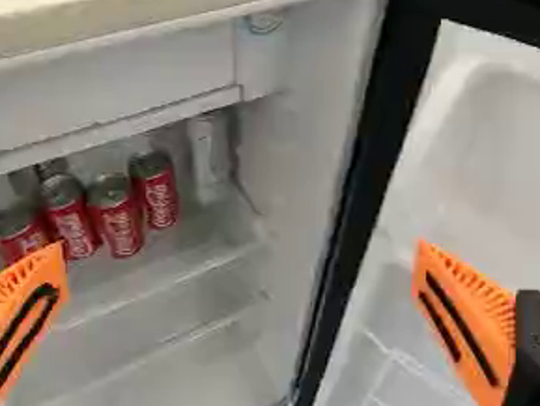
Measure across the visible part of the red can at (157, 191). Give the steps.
Real size ≈ 10.6 cm
Edge pixels: (147, 151), (166, 228)
Apparent size = √((166 - 147)² + (228 - 151)²) = 79 px
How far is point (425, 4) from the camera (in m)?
0.26
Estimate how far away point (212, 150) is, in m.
0.56
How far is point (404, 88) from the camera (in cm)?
30.1
